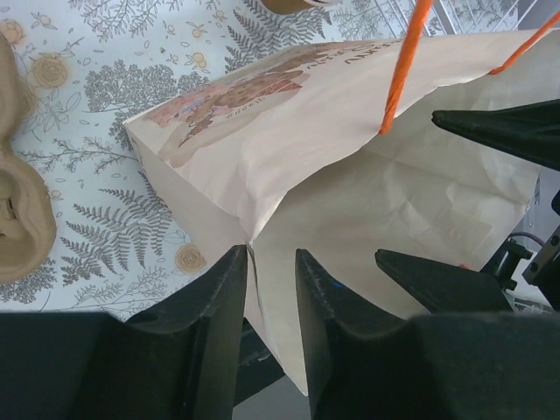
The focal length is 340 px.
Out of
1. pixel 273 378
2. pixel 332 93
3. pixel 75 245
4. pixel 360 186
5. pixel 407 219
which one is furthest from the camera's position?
pixel 273 378

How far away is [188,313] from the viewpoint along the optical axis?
76mm

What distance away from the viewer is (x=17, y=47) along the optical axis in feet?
0.987

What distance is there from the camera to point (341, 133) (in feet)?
0.487

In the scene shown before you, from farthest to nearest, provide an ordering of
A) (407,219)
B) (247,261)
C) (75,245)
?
(75,245) > (407,219) > (247,261)

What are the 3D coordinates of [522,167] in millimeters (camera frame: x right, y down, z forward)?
(160, -29, 217)

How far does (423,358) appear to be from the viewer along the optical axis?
0.031 metres

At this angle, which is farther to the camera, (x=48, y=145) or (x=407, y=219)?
(x=48, y=145)

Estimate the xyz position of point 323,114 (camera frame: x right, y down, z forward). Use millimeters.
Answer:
(25, -48, 168)

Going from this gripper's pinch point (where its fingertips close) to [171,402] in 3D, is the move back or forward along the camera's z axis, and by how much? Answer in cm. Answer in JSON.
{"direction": "back", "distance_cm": 9.7}

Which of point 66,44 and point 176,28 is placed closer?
point 66,44

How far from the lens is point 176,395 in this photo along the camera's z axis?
54 mm

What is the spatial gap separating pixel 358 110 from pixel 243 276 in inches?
3.69

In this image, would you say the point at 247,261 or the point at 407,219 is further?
the point at 407,219

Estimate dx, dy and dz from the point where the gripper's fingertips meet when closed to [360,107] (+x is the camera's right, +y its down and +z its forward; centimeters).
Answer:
(4.2, -6.8, 1.3)

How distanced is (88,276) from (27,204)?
12.2cm

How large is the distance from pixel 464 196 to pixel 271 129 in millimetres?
154

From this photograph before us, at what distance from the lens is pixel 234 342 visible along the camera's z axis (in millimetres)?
101

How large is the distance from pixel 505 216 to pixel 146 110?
12.91 inches

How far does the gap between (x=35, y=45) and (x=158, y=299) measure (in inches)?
11.31

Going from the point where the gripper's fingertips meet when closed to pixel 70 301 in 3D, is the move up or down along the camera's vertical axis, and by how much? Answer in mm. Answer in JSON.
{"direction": "down", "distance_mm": 78}

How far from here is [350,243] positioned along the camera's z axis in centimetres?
27.9

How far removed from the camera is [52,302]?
0.362 meters

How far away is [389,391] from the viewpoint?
0.039 metres

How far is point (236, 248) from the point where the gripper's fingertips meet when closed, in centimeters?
1.8

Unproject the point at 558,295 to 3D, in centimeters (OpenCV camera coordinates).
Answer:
(16.0, 4.6, 18.9)

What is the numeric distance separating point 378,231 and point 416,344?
0.821 ft
